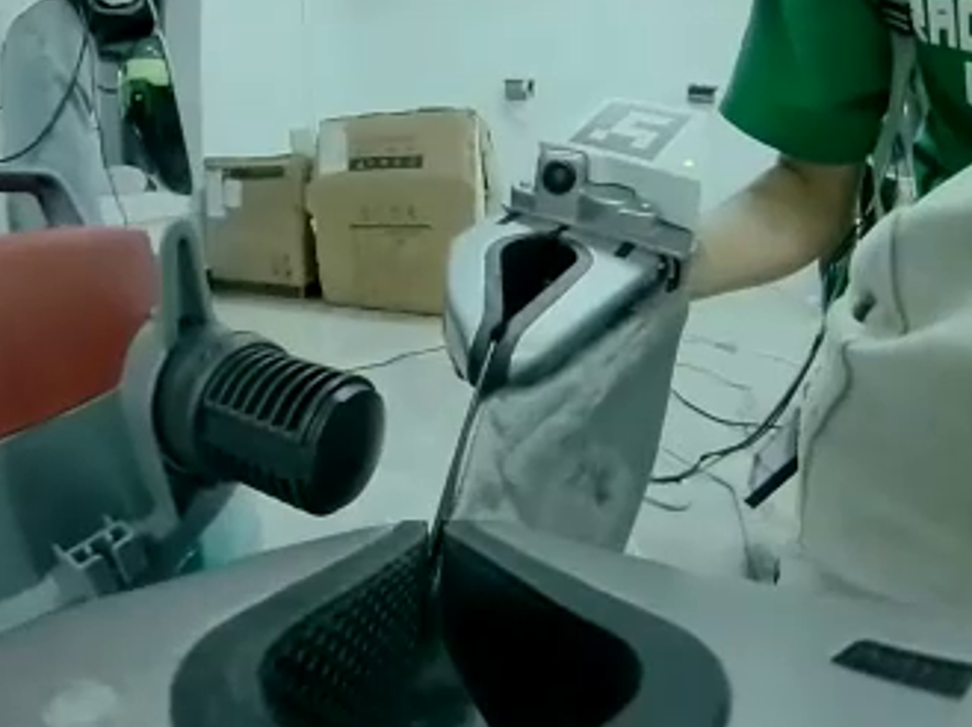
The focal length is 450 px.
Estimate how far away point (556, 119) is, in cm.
257.9
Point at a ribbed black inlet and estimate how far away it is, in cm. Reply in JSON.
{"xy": [276, 421], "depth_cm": 13.5}
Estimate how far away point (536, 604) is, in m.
0.076
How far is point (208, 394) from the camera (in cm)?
14.6
